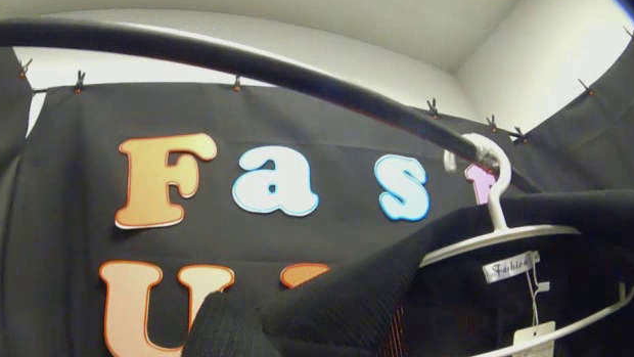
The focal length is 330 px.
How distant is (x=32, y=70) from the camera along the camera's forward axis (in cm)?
90.8

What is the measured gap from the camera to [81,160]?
774mm

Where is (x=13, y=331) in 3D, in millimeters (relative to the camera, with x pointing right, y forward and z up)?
(-719, 453, -422)

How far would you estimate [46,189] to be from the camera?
2.276 ft

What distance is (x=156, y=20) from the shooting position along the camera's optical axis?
161.0cm

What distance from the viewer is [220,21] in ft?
5.821

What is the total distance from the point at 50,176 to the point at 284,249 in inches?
28.55

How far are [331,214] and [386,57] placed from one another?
5.396 ft

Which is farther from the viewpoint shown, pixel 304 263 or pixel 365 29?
pixel 365 29

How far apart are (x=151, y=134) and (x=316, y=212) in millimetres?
547

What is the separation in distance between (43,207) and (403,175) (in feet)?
3.496

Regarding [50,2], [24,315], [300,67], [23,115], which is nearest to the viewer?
[300,67]

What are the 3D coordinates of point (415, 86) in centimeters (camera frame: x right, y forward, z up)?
(68.3, 202.2, 68.2)

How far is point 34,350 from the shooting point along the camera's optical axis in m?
0.469

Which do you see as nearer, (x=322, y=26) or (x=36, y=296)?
(x=36, y=296)

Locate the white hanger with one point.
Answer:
(505, 233)

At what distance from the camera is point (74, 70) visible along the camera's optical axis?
0.982 metres

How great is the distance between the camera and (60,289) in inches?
23.65
